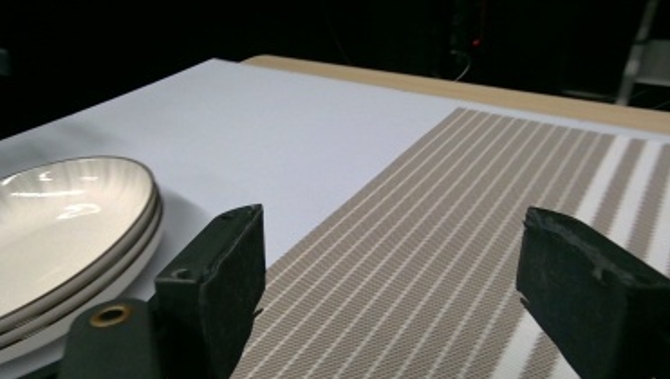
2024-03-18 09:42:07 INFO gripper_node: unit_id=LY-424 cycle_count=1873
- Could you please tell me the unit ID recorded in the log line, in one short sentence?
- The unit ID recorded in the log line is LY-424.
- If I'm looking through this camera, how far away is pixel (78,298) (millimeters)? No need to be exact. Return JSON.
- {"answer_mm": 221}
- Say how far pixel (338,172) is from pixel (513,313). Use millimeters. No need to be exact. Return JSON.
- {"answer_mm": 192}
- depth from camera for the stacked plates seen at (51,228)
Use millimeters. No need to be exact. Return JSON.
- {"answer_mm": 325}
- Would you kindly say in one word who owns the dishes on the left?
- Unknown
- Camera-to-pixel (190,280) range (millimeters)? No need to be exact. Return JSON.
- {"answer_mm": 66}
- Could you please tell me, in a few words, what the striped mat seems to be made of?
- Woven plastic or fabric
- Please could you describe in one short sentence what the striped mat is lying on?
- The striped mat is lying on the white table surface.
